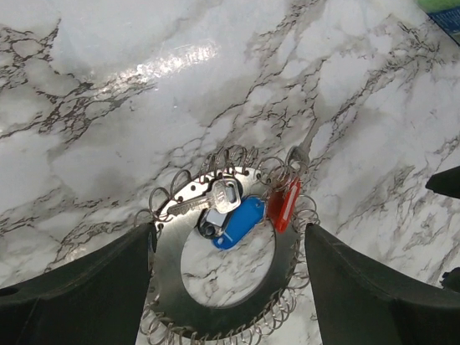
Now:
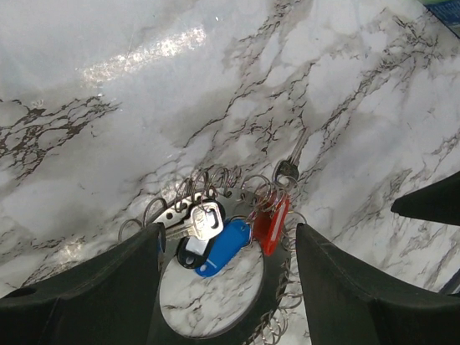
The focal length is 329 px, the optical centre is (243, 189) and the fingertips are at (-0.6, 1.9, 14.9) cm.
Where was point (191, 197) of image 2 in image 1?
[213, 172]
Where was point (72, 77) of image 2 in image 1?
[117, 57]
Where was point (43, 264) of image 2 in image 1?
[82, 222]
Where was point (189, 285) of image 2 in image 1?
[207, 256]
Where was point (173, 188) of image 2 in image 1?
[198, 162]
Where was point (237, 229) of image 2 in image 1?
[253, 206]
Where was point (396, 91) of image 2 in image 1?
[400, 91]
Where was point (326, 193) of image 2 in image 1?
[334, 181]
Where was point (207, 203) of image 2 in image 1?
[227, 178]
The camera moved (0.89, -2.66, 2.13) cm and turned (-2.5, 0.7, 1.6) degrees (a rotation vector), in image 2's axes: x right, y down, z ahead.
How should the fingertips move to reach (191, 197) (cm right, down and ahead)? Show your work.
Same point in image 1: (213, 172)
Lens distortion: small
Corrected for the turn = (213, 172) rotated by (2.5, -0.7, -1.6) degrees = (208, 158)
Disparity in y = 158 - 197 = -39 px
Pixels from centre = 158 - 189 = -31 px
Depth = (focal length × move down - pixels from centre × move ahead) / disparity = (329 × (-2.66) - (-31) × 2.13) / (-39) = (-875.14 - (-66.03)) / (-39) = -809.11 / (-39) = 20.7 cm
Right of the camera = (x - centre x) × depth / focal length = (191 - 243) × 20.7 / 329 = -3.3 cm
Down from the camera = (y - centre y) × depth / focal length = (197 - 189) × 20.7 / 329 = 0.5 cm
From the fingertips = (right, down, depth) - fingertips = (-3.3, 0.5, 20.7) - (-0.6, 1.9, 14.9) = (-2.7, -1.4, 5.8) cm
Between the fingers? no
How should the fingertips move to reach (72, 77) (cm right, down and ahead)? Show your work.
Same point in image 1: (117, 57)
Lens distortion: small
Corrected for the turn = (117, 57) rotated by (2.5, -0.7, -1.6) degrees = (106, 43)
Disparity in x = 106 - 72 = 34 px
Pixels from centre = 106 - 243 = -137 px
Depth = (focal length × move right - pixels from centre × move ahead) / disparity = (329 × 0.89 - (-137) × 2.13) / 34 = (292.81 - (-291.81)) / 34 = 584.62 / 34 = 17.2 cm
Right of the camera = (x - centre x) × depth / focal length = (72 - 243) × 17.2 / 329 = -8.9 cm
Down from the camera = (y - centre y) × depth / focal length = (77 - 189) × 17.2 / 329 = -5.9 cm
From the fingertips = (right, down, depth) - fingertips = (-8.9, -5.9, 17.2) - (-0.6, 1.9, 14.9) = (-8.3, -7.8, 2.3) cm
Between the fingers? no
